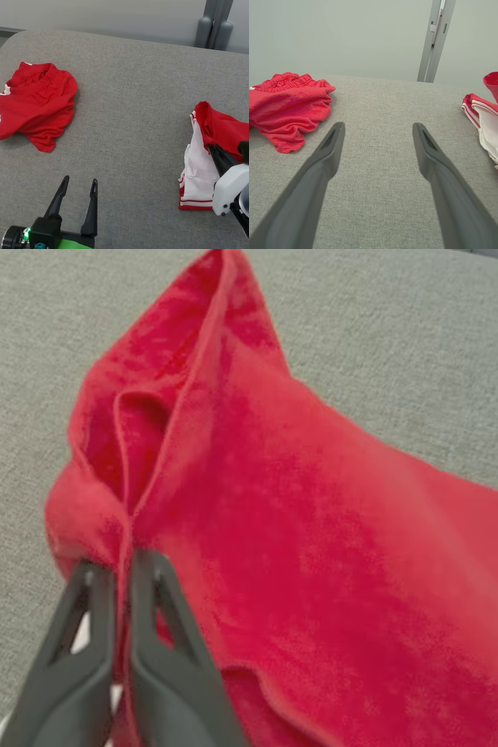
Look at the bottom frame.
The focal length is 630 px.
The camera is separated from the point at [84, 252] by 32.3 centimeters.
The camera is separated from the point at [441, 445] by 24.4 centimeters.
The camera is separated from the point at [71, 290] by 29.6 centimeters.
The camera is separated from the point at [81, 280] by 30.3 centimeters.
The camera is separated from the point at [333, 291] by 30.9 centimeters.
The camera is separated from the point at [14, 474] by 22.0 centimeters.
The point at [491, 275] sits 33.5 centimeters from the camera.
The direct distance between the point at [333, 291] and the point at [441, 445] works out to 10.4 centimeters.
